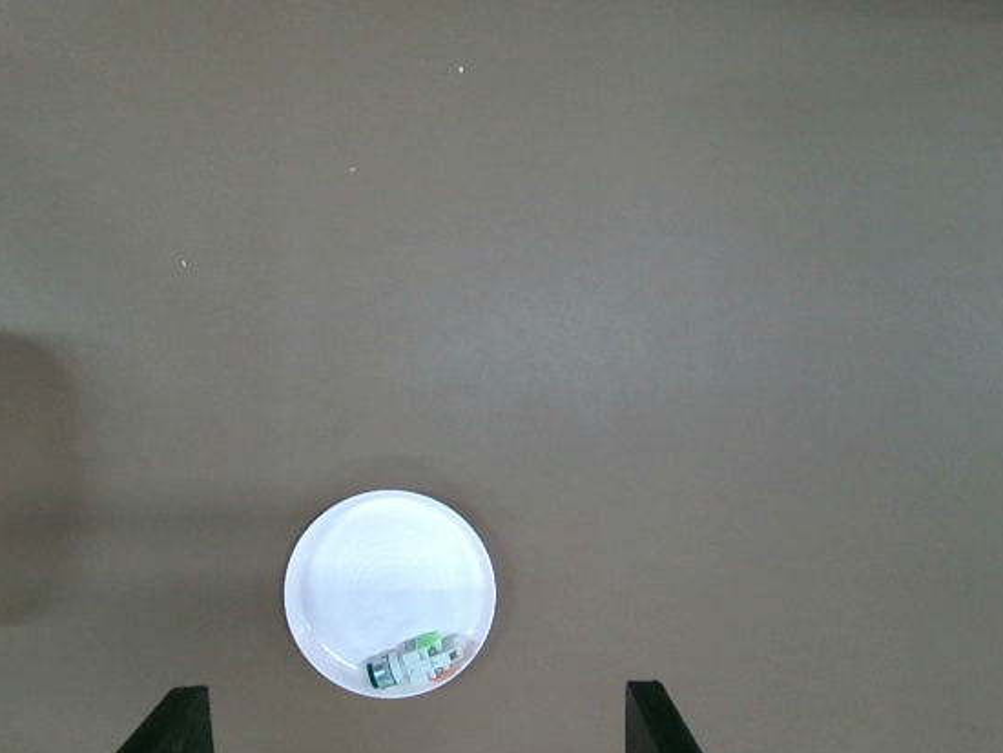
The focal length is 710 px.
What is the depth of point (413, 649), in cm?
60.8
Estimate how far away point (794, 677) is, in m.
0.650
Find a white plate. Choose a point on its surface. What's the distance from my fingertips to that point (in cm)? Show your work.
Where the fingertips would meet: at (418, 697), depth ≈ 16.4 cm
White plate: at (391, 569), depth ≈ 62.7 cm
Ahead = object depth − fingertip depth = 62.7 − 16.4 = 46.3 cm
Right of the fingertips ≈ -5.5 cm
Down from the fingertips ≈ 5.5 cm
Distance = √(ahead² + right² + down²) = √(46.3² + (-5.5)² + 5.5²) = 46.9 cm
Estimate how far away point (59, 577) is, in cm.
62.1
